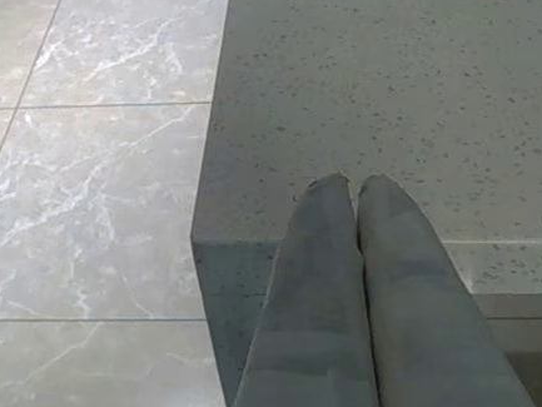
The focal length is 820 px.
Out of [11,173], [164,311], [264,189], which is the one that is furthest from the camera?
[11,173]

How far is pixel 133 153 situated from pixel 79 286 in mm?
390

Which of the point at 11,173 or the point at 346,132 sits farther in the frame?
the point at 11,173

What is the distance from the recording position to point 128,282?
1538 millimetres

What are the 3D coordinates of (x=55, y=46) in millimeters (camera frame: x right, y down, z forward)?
(-563, -408, 2187)

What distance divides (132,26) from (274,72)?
5.959ft

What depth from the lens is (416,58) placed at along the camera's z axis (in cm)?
49.1

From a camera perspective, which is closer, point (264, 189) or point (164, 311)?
point (264, 189)

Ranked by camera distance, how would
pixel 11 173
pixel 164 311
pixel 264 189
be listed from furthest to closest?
pixel 11 173, pixel 164 311, pixel 264 189

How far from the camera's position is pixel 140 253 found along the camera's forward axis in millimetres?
1591

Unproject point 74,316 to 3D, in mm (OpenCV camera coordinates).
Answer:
(-355, 205, 1486)

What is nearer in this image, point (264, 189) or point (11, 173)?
point (264, 189)

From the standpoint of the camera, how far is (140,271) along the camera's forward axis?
61.30 inches

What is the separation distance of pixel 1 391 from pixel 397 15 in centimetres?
110.0

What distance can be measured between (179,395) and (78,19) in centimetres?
129.7

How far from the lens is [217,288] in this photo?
41.4 cm

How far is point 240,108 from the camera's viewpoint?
46.5cm

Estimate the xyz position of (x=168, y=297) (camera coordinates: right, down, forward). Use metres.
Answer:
(-0.187, 0.173, 1.503)

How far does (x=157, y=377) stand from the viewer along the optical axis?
1373 mm

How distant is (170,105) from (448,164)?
1570 mm

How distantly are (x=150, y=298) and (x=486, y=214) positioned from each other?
1165 mm

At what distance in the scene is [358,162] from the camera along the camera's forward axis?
0.427 metres

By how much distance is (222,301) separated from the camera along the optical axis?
421 millimetres
